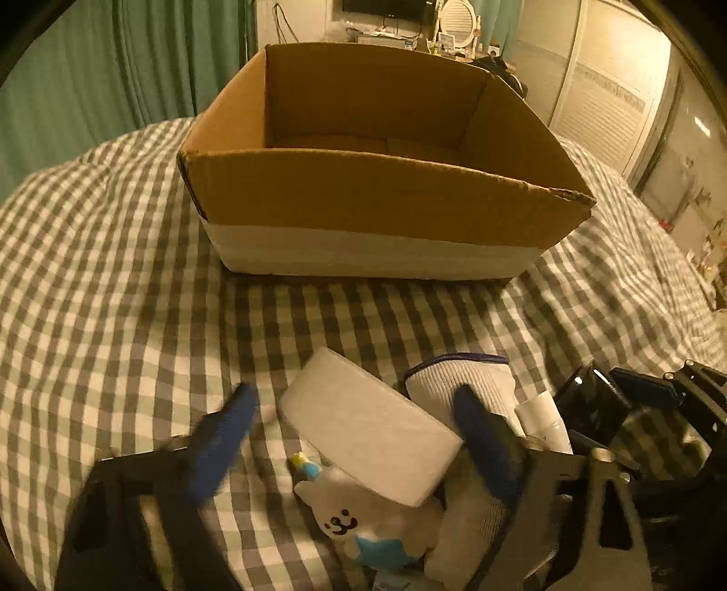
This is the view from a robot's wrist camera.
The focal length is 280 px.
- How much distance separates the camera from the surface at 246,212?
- 0.112 m
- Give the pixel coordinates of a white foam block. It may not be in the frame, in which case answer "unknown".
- 370,428
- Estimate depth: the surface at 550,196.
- 0.101 m
